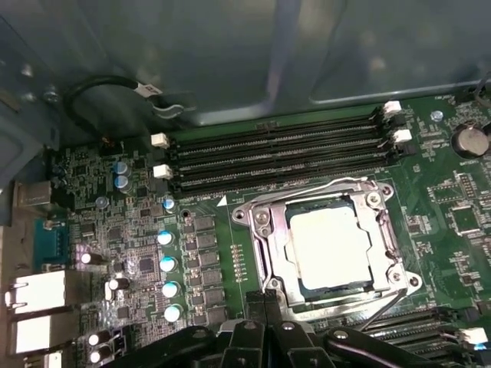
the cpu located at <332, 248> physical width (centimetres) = 4
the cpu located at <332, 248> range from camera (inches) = 7
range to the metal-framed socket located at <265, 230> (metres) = 0.18
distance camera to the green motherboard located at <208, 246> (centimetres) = 17
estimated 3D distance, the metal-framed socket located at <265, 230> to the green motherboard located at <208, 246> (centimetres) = 3
